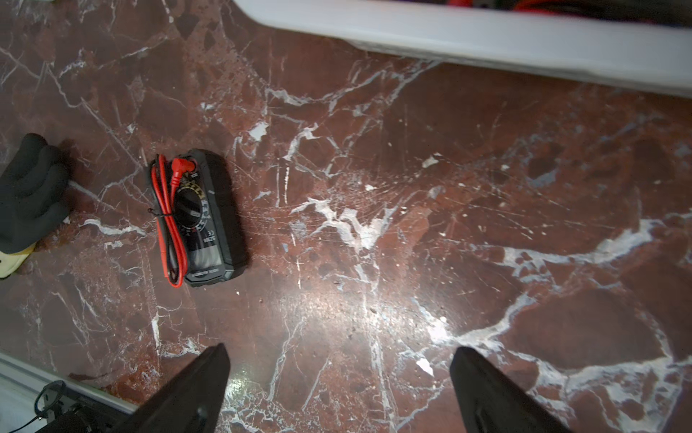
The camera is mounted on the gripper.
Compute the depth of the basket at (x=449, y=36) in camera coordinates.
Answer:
8.7 cm
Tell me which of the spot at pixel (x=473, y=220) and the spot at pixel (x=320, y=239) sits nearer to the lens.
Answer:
The spot at pixel (x=473, y=220)
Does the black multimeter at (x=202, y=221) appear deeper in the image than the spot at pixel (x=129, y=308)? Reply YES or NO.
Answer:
NO
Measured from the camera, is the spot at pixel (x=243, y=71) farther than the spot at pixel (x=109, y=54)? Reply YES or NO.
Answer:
NO
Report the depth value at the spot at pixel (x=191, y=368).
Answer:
7.9 cm
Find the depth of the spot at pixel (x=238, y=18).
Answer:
22.7 cm
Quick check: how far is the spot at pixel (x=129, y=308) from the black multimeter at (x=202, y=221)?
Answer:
20.0 cm
